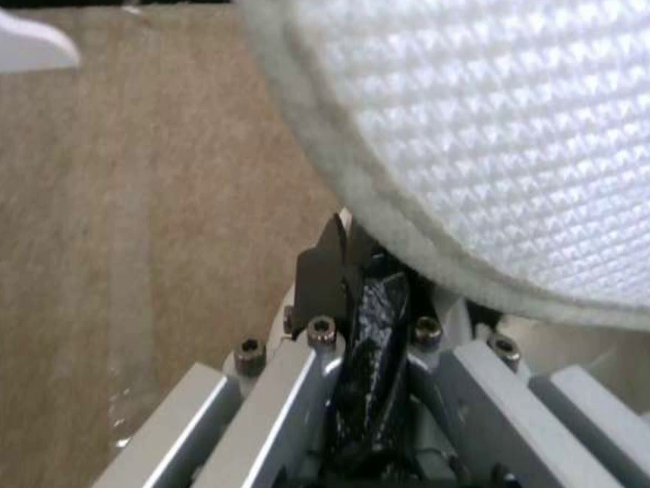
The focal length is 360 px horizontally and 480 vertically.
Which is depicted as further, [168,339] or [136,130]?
[136,130]

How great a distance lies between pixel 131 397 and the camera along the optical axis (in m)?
0.405

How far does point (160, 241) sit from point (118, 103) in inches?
8.06

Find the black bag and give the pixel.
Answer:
(372, 346)

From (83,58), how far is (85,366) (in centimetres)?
39.1

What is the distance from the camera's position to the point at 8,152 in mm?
492

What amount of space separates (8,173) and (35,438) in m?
0.282

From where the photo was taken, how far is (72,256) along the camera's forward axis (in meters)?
0.453

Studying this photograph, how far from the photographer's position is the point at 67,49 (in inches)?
21.68

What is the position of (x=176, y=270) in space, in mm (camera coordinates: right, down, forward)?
(-197, 26, 469)

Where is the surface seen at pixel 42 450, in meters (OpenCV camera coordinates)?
(-0.301, 0.165, 0.372)

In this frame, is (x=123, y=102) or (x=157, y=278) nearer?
(x=157, y=278)

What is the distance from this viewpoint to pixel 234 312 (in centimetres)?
46.2

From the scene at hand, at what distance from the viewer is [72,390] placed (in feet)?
1.303

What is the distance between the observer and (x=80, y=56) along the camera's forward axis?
57.5 centimetres

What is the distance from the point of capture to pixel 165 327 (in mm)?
440

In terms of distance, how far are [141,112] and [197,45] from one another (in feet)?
0.473

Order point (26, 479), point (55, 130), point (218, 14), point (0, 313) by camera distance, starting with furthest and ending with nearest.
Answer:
point (218, 14)
point (55, 130)
point (0, 313)
point (26, 479)
